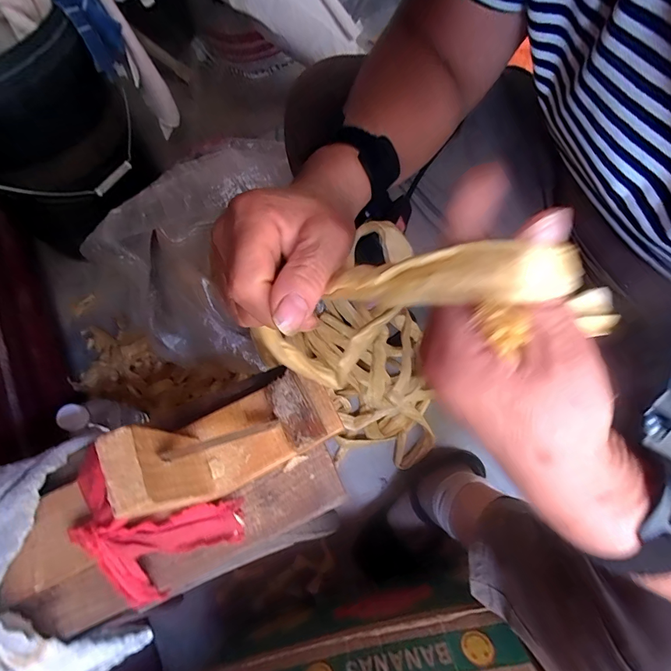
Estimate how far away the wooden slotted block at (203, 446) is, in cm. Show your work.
Edges: (105, 485), (335, 410)
True size ≈ 16.5 cm
Apparent size = √((335 − 105)² + (485 − 410)²) = 242 px
Focal length ≈ 380 px
Distance from the camera = focal length × true size / apparent size = 380 × 16.5 / 242 = 25.9 cm
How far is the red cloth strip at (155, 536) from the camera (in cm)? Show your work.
Edges: (77, 478), (243, 537)
True size ≈ 12.8 cm
Apparent size = √((243 − 77)² + (537 − 478)²) = 176 px
Distance from the camera = focal length × true size / apparent size = 380 × 12.8 / 176 = 27.6 cm
